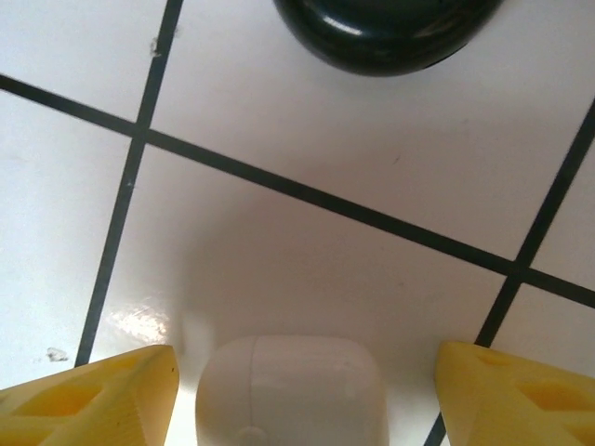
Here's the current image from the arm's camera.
From where the picture was taken, the white case at (290,390) is about 0.085 meters away.
The distance from the camera to the point at (573,23) is 0.078 meters.
For the point at (418,245) versus the black case at (386,32), closer to the camera is the black case at (386,32).
In the real scene, the black case at (386,32) and the white case at (290,390) are separated by 0.078 meters, point to point.
The point at (588,193) lies at roughly 0.083 meters from the camera.
By my estimate, the point at (160,209) is 0.096 meters from the camera.
